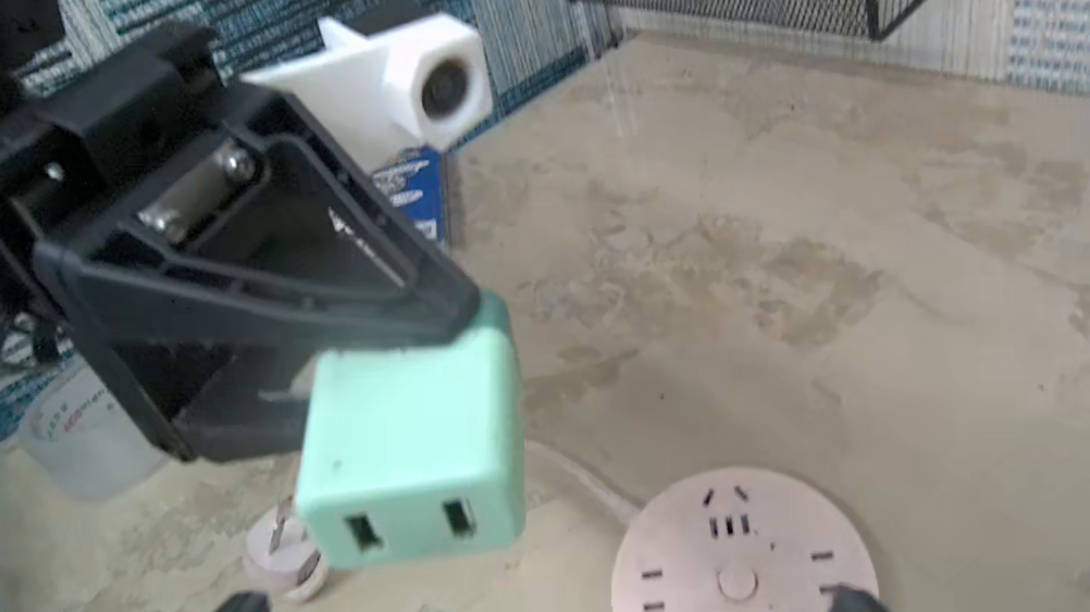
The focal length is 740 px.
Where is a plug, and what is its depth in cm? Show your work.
Pixel: (412, 447)
Endpoints: (303, 446), (518, 417)
Size in the image = sqrt((518 - 303)^2 + (446 - 417)^2) = 217 px
True size: about 4.1 cm
Distance from the camera = focal length * true size / size in the image = 740 * 4.1 / 217 = 14.0 cm
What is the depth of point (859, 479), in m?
0.335
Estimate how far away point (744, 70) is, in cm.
68.9
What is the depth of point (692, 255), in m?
0.494
